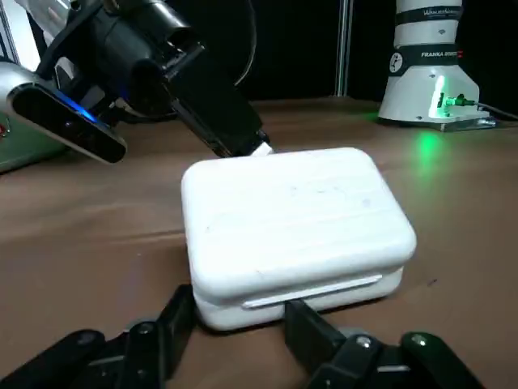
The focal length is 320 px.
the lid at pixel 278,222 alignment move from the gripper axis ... Right by 0.7 inches, up by 1.6 inches.
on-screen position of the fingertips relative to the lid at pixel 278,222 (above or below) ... Below.
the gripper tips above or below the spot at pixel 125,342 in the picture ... Above.
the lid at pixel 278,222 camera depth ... 5.8 inches.
